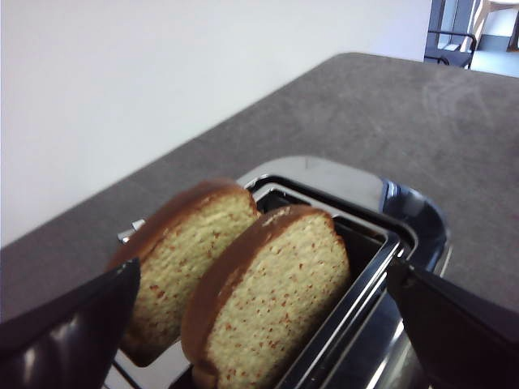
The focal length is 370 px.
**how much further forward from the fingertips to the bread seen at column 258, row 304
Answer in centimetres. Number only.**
2.7

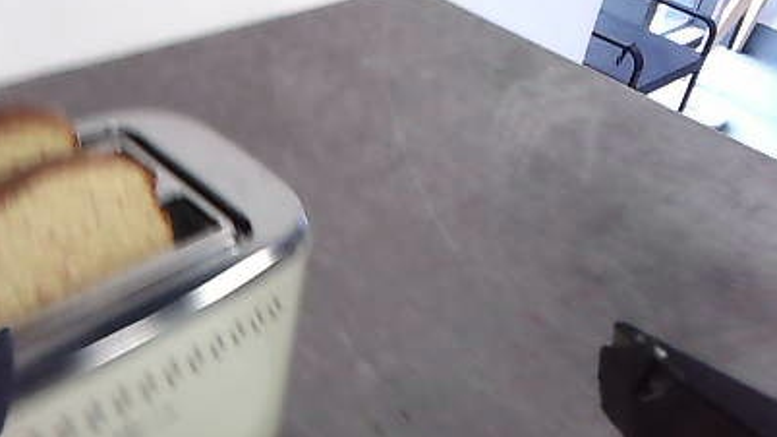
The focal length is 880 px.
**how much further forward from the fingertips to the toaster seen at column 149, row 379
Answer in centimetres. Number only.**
21.6

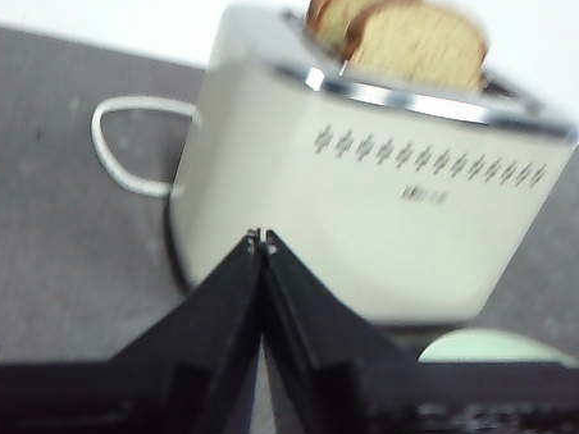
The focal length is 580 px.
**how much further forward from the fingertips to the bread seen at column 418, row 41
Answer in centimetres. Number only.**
25.4

